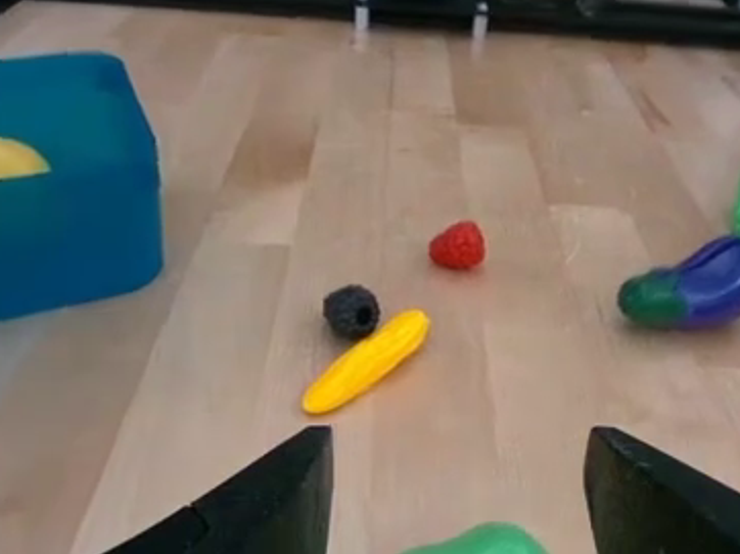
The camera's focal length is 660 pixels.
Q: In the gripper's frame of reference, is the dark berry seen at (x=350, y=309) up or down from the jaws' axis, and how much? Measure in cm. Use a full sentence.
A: The TCP, moving up or down in the gripper's own frame to center on the dark berry seen at (x=350, y=309), needs to go 2.6 cm down.
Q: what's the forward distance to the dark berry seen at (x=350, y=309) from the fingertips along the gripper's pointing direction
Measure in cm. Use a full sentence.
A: The forward offset of the dark berry seen at (x=350, y=309) from the gripper's fingertips along the gripper's pointing direction is 16.5 cm.
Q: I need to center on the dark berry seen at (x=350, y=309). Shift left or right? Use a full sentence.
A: Relative to my fingers, the dark berry seen at (x=350, y=309) is on my left.
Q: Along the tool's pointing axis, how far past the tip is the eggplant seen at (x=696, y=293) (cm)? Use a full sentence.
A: Moving straight along its axis, the tool tip reaches the level of the eggplant seen at (x=696, y=293) after 18.1 cm.
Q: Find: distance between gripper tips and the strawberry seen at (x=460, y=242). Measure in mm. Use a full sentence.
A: The strawberry seen at (x=460, y=242) lies roughly 220 mm from the fingertips.
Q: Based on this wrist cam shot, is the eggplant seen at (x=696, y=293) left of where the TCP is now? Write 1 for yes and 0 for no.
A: 0
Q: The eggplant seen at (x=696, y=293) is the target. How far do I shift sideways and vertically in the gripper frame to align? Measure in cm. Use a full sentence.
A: Aligning the claw with the eggplant seen at (x=696, y=293) in gripper coordinates takes 11.8 cm right and 2.4 cm down.
